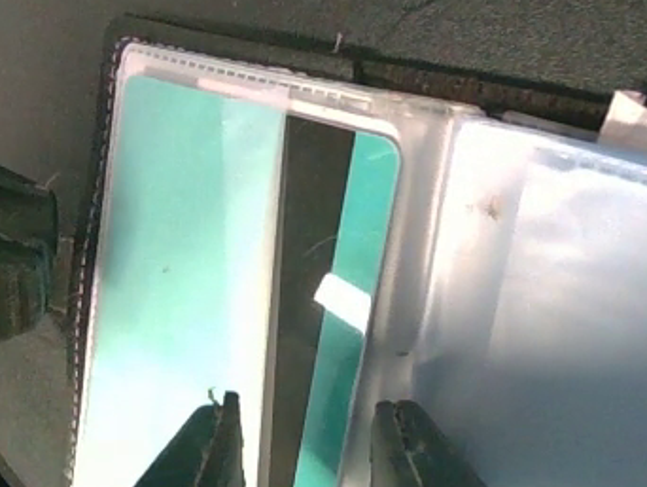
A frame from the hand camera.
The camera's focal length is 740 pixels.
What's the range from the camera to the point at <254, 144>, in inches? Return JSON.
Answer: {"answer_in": 4.1}
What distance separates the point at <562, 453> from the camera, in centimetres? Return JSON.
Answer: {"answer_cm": 8.1}
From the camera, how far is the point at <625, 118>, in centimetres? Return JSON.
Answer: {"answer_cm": 7.7}
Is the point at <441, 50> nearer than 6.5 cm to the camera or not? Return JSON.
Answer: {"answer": false}
